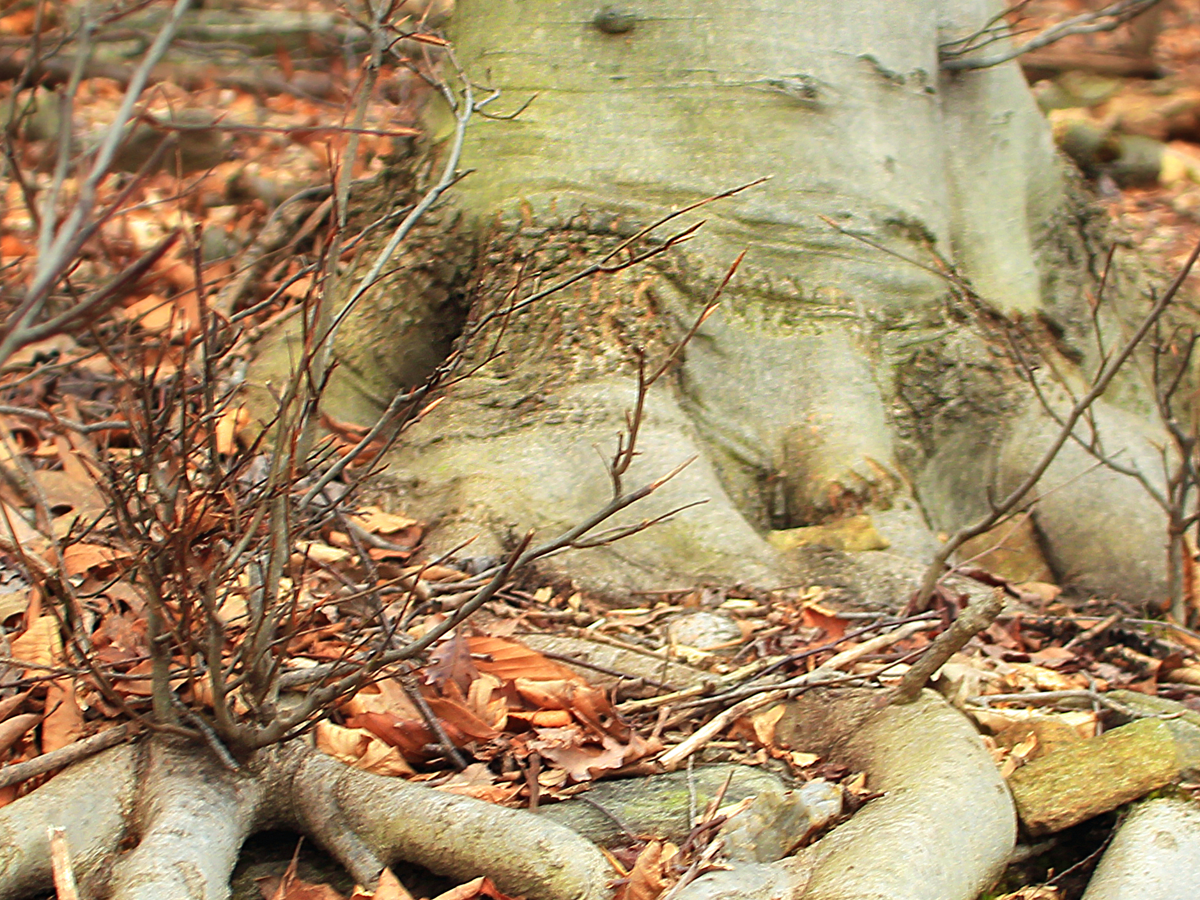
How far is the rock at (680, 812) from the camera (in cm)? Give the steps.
Edge pixels: (552, 820), (785, 777)
Actual size ≈ 32.8 cm
Apparent size = √((785 - 552)² + (820 - 777)²) = 237 px
Focal length ≈ 1780 px
Depth = focal length · actual size / apparent size = 1780 · 32.8 / 237 = 246.3 cm
